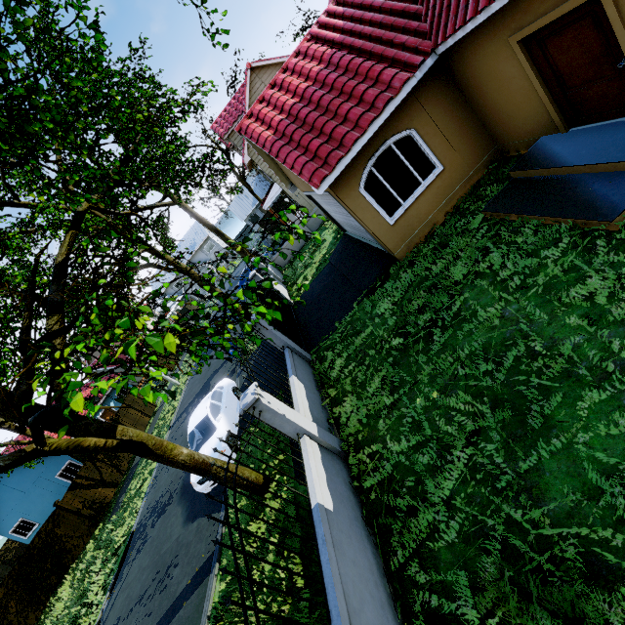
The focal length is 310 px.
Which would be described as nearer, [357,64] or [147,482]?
[357,64]

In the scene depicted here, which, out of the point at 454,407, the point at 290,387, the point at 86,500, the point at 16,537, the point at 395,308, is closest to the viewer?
the point at 454,407

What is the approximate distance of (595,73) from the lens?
17.5 feet

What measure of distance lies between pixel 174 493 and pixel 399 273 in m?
12.0

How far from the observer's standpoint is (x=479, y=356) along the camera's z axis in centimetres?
546

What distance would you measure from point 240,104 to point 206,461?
2253 centimetres

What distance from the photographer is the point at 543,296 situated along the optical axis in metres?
5.08

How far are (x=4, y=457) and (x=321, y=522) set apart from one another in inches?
180

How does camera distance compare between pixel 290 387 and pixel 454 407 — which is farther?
pixel 290 387

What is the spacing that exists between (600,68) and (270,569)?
10672mm

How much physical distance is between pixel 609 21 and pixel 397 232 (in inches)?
201

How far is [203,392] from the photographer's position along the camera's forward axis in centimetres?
1841

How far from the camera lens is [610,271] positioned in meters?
4.38

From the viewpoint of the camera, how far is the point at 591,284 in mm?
4438

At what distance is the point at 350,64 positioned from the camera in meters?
8.04

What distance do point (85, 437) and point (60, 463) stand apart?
2489cm

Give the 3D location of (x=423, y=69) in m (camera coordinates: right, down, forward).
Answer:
(2.52, -5.51, 7.09)

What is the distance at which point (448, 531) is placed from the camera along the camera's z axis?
155 inches

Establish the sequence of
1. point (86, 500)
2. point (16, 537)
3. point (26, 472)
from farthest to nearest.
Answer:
1. point (16, 537)
2. point (26, 472)
3. point (86, 500)

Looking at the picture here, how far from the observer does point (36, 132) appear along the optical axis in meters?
5.14

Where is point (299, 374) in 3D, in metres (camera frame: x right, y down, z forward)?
(-0.35, 1.64, 8.29)

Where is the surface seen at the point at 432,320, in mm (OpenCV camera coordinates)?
(2629, 182, 6867)

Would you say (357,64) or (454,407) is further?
(357,64)
